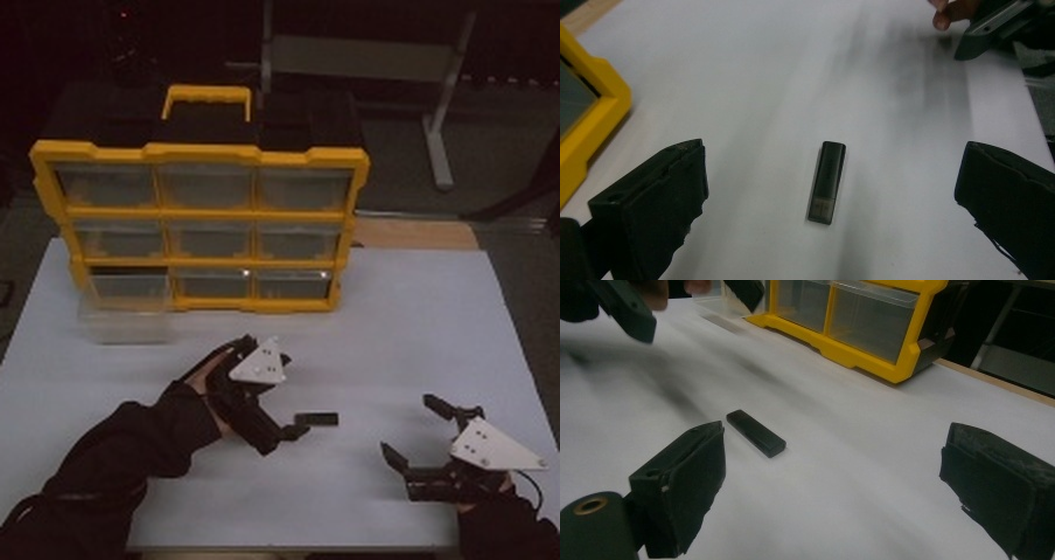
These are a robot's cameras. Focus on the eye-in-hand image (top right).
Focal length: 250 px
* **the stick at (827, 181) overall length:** 6.0 centimetres
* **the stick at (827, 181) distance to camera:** 18.0 centimetres
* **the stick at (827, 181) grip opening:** 1.8 centimetres
